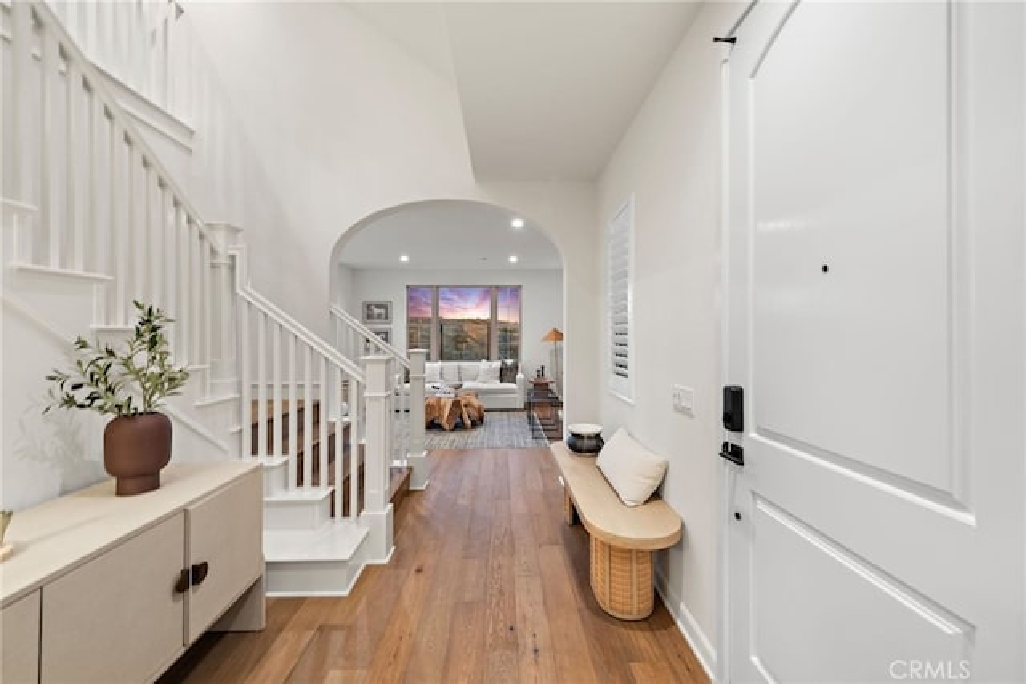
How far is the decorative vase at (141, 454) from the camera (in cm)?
131.0
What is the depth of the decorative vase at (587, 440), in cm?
270.7
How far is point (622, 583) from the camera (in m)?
1.832
